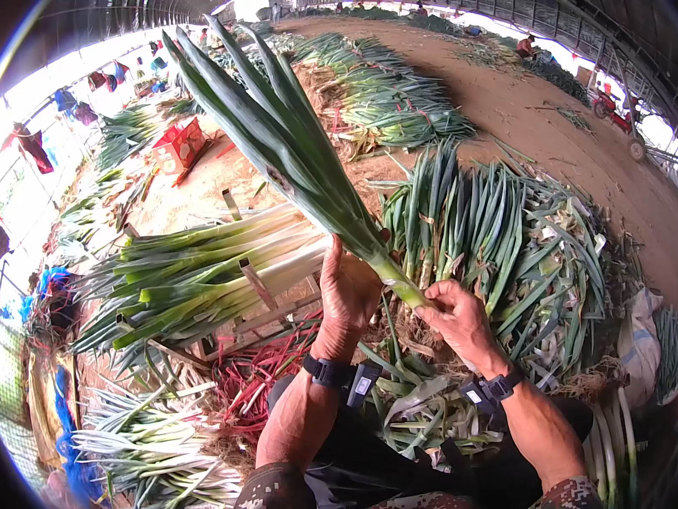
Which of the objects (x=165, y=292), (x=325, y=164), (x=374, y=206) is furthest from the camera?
(x=374, y=206)

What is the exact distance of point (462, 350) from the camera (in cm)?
29.6

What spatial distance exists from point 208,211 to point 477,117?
7.154 ft

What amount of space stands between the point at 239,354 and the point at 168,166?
1.438 meters

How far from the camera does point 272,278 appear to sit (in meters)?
0.687

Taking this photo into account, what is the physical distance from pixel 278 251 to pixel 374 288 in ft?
1.338

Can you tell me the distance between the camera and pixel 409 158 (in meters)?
1.358

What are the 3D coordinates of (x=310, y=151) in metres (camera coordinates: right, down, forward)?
(-0.043, -0.148, 0.352)

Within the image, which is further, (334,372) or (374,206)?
(374,206)

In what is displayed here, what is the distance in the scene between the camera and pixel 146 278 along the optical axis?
55.2 centimetres

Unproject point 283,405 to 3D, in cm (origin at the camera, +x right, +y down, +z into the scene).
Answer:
(-7.7, 20.4, 30.4)

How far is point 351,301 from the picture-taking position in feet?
1.124

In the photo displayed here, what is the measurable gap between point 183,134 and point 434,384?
200.8 centimetres

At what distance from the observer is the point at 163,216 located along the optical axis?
1300 mm

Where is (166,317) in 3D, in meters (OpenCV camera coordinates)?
(-0.424, 0.153, 0.519)

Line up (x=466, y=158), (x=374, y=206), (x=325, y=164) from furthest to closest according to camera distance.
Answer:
(x=466, y=158) → (x=374, y=206) → (x=325, y=164)

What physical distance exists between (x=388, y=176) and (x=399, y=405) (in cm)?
109.6

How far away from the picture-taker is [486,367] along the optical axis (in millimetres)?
274

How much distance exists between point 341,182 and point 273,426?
352 mm

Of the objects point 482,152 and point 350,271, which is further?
point 482,152

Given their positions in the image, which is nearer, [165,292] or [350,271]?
[350,271]

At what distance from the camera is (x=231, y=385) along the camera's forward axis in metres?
0.784

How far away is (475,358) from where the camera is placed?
0.284m
